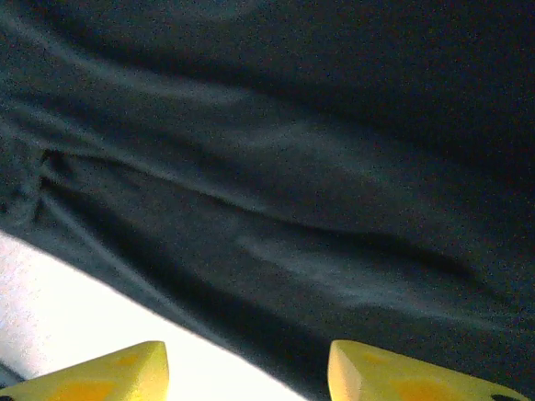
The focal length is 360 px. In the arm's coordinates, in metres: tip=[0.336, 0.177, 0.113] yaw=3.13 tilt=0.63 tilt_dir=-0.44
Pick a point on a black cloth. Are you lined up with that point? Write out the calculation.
Black cloth: at (294, 177)
Where the gripper would land if lowered vertically: (362, 258)
Error right in the image ≈ -0.036 m
Error up in the image ≈ 0.038 m
Image right, in the arm's axes = (cos(yaw), sin(yaw)) = (cos(3.13), sin(3.13)) = (-1.000, 0.012)
Image up, in the arm's axes = (-sin(yaw), cos(yaw)) = (-0.012, -1.000)
Move = error right · image right + error up · image up = -0.036 · (-1.000, 0.012) + 0.038 · (-0.012, -1.000) = (0.036, -0.038) m
Goal = tip + move = (0.336, 0.177) + (0.036, -0.038) = (0.372, 0.139) m
Length of the move = √(0.036² + (-0.038)²) = 0.052 m
Lined up (within 0.02 m)? 0.052 ≥ 0.02, so no
